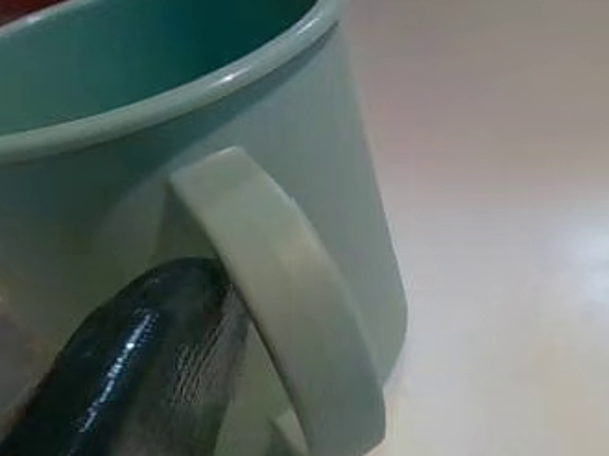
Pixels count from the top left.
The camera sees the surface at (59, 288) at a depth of 131 millimeters.
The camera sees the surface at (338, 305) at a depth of 100 millimeters.
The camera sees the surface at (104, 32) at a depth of 182 millimeters.
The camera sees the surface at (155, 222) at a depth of 119 millimeters.
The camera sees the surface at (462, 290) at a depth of 184 millimeters.
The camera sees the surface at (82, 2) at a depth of 180 millimeters.
